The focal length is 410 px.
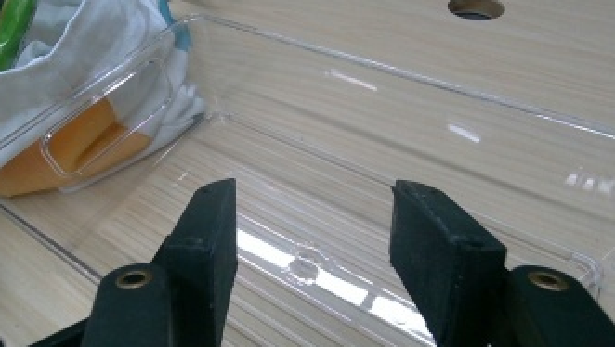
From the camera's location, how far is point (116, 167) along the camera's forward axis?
0.260m

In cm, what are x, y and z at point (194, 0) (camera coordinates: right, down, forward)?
(-12.1, -18.4, 42.7)

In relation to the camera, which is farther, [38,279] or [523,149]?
[523,149]

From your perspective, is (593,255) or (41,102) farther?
(593,255)

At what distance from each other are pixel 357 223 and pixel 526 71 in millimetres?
197

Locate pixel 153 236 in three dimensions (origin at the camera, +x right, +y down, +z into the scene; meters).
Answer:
(-0.091, 0.037, 0.230)

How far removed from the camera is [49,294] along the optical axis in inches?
8.18

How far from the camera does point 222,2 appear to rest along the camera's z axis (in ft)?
1.378

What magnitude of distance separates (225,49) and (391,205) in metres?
0.215

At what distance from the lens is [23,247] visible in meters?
0.228

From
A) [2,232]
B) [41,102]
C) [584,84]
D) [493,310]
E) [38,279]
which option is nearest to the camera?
[493,310]

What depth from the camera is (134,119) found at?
9.90 inches

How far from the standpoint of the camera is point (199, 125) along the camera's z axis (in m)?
0.294

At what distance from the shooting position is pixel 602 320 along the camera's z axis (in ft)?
0.200

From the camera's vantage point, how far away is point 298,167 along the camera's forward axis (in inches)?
10.37

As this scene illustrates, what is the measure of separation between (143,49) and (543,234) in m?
0.246

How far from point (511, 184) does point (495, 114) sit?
64 millimetres

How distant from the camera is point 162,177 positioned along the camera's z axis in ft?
0.857

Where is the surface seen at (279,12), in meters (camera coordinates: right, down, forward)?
(-0.028, -0.159, 0.400)

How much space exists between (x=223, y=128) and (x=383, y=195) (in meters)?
0.124

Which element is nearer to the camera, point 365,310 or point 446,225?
point 446,225

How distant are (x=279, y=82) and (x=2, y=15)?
18.8cm

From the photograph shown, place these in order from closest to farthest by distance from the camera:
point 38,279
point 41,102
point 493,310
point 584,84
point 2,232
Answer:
point 493,310, point 41,102, point 38,279, point 2,232, point 584,84
